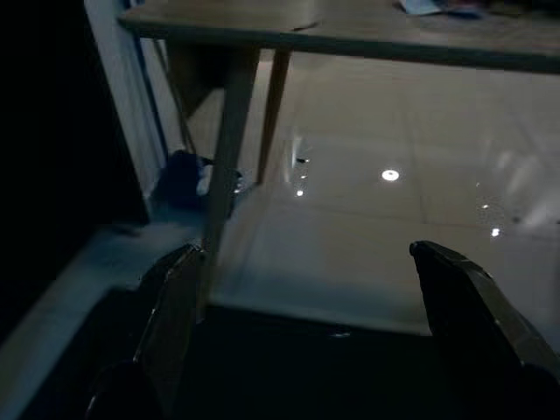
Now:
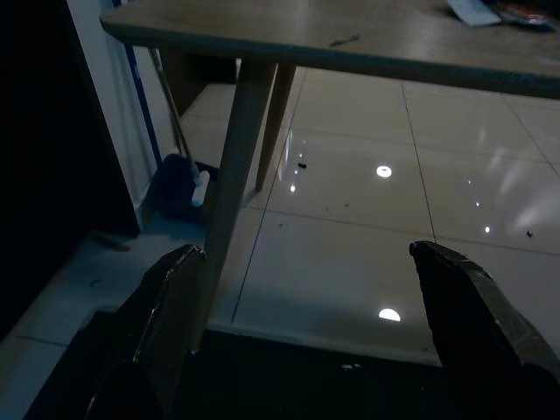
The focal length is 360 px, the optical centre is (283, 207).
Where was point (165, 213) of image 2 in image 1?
[173, 203]
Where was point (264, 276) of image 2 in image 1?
[264, 259]
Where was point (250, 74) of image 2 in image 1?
[239, 62]
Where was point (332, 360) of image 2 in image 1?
[325, 331]
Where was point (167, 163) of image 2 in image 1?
[175, 158]
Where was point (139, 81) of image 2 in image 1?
[148, 82]
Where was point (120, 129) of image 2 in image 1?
[131, 124]
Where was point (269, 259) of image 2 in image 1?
[268, 244]
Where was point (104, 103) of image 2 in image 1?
[117, 100]
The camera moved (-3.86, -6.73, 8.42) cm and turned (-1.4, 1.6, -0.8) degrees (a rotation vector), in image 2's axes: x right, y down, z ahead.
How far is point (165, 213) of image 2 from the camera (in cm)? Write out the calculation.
Match in image 1: (173, 203)
Lens distortion: small
With the camera's turn undone = (173, 203) rotated by (1.4, -1.6, 0.8) degrees = (162, 193)
Parallax in y = 193 − 213 = -20 px
Pixels from centre = 193 − 207 = -14 px
Depth = (focal length × move down − pixels from centre × move ahead) ÷ parallax = (360 × (-6.73) − (-14) × 8.42) ÷ (-20) = (-2422.8 − (-117.88)) ÷ (-20) = -2304.92 ÷ (-20) = 115.2 cm
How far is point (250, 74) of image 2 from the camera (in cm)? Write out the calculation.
Match in image 1: (239, 62)
Lens distortion: small
With the camera's turn undone = (239, 62) rotated by (1.4, -1.6, 0.8) degrees = (230, 50)
Parallax in y = 50 − 74 = -24 px
Pixels from centre = 50 − 207 = -157 px
Depth = (focal length × move down − pixels from centre × move ahead) ÷ parallax = (360 × (-6.73) − (-157) × 8.42) ÷ (-24) = (-2422.8 − (-1321.94)) ÷ (-24) = -1100.86 ÷ (-24) = 45.9 cm
